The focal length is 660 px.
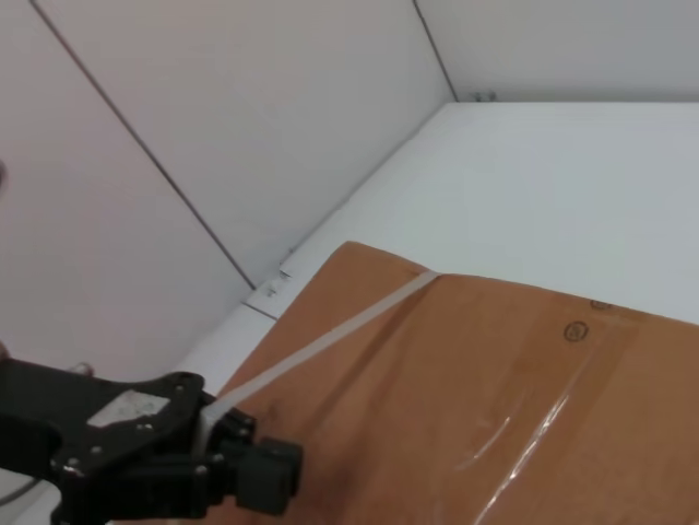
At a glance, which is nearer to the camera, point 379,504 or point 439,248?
point 379,504

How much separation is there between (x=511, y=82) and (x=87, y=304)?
0.599 metres

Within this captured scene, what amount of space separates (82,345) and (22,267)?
11.6 cm

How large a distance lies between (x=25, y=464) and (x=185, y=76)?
509mm

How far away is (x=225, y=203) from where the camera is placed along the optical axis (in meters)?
0.839

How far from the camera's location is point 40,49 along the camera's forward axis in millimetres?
674

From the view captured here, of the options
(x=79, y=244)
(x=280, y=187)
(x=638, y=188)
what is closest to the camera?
(x=638, y=188)

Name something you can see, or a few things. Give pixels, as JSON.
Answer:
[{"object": "box", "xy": [493, 394]}, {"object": "strap", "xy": [328, 338]}]

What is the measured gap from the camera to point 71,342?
77.3 centimetres

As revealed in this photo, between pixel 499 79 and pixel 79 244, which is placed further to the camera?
pixel 499 79

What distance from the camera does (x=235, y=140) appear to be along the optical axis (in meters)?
0.821

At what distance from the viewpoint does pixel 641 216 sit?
1.952ft

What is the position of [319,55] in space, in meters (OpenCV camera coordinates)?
(-0.048, -0.268, 0.852)

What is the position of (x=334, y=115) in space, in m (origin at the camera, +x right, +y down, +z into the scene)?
(-0.030, -0.200, 0.889)

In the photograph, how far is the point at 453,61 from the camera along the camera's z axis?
3.066 ft

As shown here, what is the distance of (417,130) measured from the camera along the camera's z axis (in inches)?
38.01

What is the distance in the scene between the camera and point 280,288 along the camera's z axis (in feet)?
2.791

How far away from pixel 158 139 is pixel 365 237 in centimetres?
26.8
